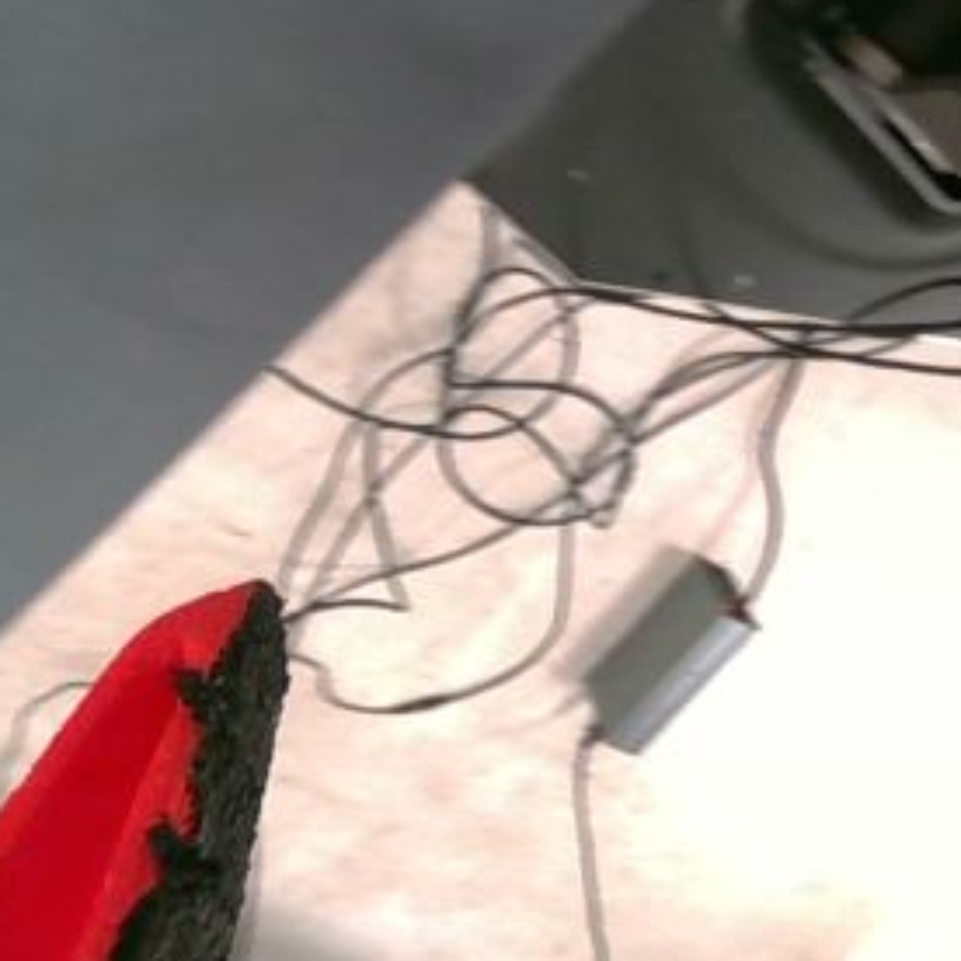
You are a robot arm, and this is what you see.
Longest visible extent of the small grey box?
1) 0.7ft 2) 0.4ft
1)
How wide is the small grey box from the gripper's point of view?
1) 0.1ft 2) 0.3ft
2)
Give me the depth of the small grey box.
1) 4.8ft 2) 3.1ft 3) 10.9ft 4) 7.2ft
1)
